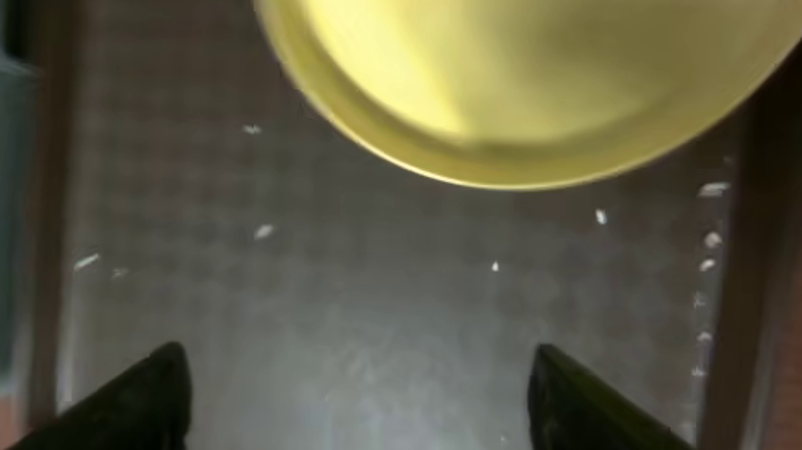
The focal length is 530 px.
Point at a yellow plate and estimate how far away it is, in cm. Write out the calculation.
Pixel: (518, 43)
Endpoints: (274, 48), (793, 48)
Span in pixels = 793 - 274 = 519 px
Physical span ≈ 17.1 cm
Distance = focal length × physical span / span in pixels = 530 × 17.1 / 519 = 17.5 cm
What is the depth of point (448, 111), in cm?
19.6
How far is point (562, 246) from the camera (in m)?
0.190
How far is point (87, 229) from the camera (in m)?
0.251
